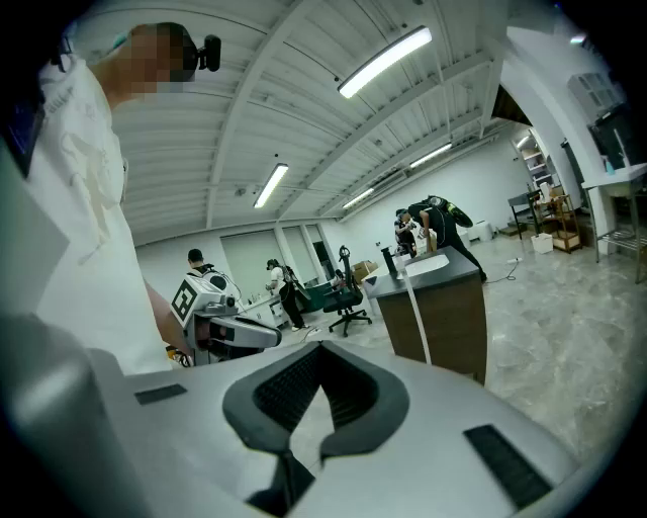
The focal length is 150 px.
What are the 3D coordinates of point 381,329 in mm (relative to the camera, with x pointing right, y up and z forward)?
(725, -821, 1780)

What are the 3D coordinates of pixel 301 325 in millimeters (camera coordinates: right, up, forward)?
(-427, -1162, 2784)

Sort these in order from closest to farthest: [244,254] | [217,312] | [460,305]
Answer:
[217,312]
[460,305]
[244,254]

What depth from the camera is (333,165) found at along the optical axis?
2.538 meters

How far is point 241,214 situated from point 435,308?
3893 mm

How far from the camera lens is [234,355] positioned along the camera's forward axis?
21.1 centimetres

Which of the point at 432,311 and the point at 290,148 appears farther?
the point at 290,148

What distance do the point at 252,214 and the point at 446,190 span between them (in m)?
5.189

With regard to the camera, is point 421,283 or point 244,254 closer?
point 421,283

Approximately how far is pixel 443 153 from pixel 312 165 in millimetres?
3611

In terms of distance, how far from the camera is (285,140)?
1837 millimetres

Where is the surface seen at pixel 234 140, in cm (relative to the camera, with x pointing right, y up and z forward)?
(-115.1, 158.7, 146.4)

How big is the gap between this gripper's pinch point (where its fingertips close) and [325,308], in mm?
1958

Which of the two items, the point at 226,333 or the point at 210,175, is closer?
the point at 226,333

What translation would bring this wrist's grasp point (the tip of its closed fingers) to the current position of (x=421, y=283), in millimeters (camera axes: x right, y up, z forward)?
(393, -25, 441)

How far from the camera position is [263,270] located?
367.4 cm

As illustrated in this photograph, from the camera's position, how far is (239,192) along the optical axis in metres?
2.039

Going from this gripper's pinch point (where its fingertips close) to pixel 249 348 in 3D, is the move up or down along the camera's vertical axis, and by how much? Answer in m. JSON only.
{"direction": "down", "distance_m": 0.079}

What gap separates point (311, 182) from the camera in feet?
9.564

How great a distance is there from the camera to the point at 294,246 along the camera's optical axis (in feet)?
14.600

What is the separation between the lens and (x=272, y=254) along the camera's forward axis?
12.974 ft

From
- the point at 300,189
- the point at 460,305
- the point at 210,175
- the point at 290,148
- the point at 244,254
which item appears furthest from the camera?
the point at 244,254

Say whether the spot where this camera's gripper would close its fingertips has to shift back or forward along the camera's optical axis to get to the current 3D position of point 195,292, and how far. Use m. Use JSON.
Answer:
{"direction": "forward", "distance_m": 0.084}

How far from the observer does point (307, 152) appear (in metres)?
2.257

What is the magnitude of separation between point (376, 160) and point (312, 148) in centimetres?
170.8

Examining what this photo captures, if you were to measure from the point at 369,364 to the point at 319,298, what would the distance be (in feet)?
11.881

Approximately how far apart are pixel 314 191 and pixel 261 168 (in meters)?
1.440
